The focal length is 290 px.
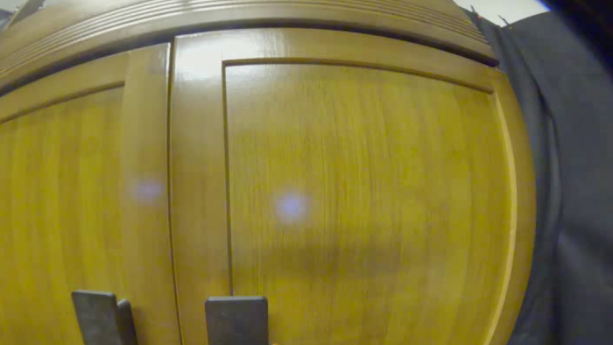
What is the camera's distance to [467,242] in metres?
0.166

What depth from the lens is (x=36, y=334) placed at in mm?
103

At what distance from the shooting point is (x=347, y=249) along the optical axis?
0.150 m

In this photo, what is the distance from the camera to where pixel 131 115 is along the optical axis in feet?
0.454

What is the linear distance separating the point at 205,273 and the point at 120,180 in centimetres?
7.9

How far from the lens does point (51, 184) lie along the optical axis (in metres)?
0.126

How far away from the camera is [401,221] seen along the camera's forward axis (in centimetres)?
15.7

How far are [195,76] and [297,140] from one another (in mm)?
72

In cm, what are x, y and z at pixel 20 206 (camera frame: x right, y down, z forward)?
(-19.5, 1.2, 11.8)

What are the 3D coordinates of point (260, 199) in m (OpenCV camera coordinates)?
(-0.024, 0.016, 0.144)

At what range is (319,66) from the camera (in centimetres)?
16.0

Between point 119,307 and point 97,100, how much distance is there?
148 mm

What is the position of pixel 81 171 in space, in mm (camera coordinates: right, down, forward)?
(-134, -9, 131)

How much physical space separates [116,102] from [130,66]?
0.029m

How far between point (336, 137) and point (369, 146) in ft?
0.064

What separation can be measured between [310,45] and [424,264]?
16.5cm

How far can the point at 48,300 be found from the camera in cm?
11.3

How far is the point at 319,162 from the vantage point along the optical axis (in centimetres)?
15.2
